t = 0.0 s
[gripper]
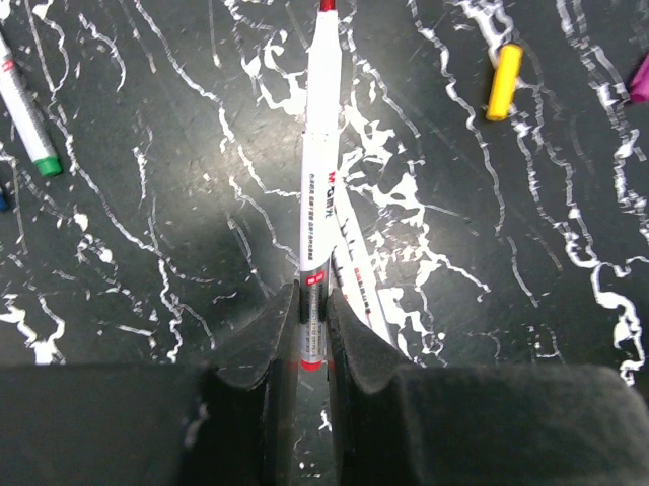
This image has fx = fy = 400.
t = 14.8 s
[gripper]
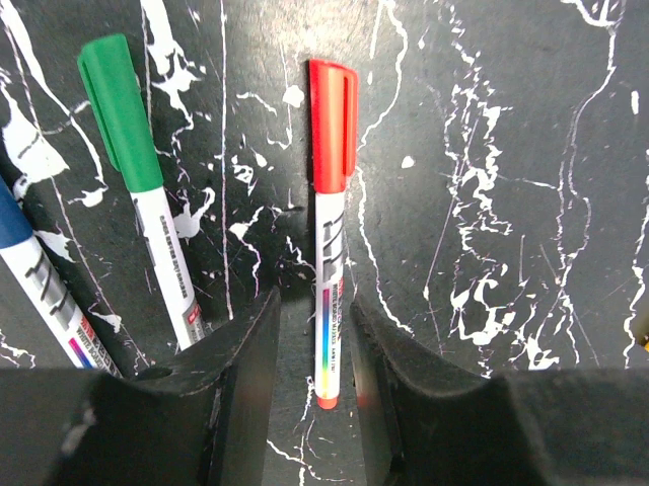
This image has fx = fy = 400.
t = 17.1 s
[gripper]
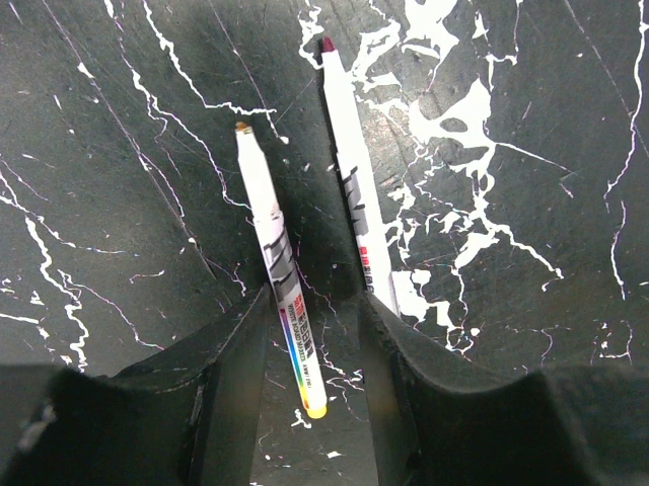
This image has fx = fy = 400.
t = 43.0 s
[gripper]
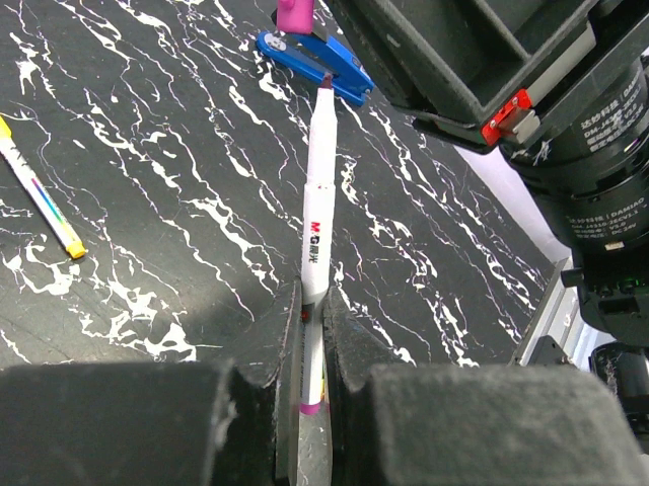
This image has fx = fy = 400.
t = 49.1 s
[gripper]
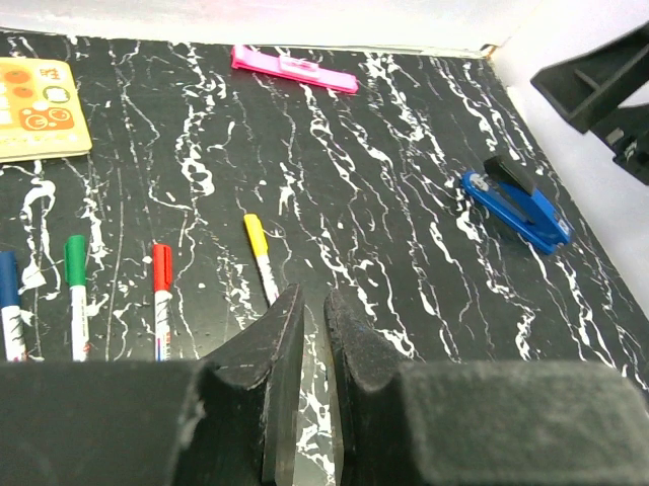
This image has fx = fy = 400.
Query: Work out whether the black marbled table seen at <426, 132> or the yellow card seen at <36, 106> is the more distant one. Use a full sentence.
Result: Between the black marbled table seen at <426, 132> and the yellow card seen at <36, 106>, the one lying at greater depth is the black marbled table.
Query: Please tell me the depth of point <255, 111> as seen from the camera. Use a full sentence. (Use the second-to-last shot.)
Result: The distance between the lens and point <255, 111> is 42.2 centimetres.
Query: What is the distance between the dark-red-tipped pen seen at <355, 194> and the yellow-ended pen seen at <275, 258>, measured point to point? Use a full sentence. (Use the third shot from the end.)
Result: From the dark-red-tipped pen seen at <355, 194> to the yellow-ended pen seen at <275, 258> it is 3.5 centimetres.
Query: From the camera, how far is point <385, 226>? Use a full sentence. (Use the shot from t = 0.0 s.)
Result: From the lens, point <385, 226> is about 24.1 centimetres away.
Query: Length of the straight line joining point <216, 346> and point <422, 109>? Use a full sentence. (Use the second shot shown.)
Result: The actual distance between point <216, 346> and point <422, 109> is close to 10.6 centimetres.
